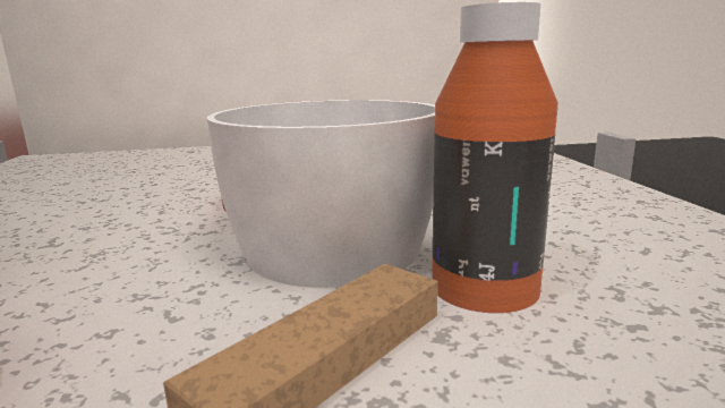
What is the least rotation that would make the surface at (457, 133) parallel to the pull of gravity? Approx. 1 degree
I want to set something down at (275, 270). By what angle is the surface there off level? Approx. 71 degrees
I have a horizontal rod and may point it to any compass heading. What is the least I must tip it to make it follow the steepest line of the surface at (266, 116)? Approx. 89 degrees
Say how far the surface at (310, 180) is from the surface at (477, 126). Approx. 2.8 inches
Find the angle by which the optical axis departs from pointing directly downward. Approx. 73 degrees
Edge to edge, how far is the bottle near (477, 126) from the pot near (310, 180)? Approx. 0.2 inches
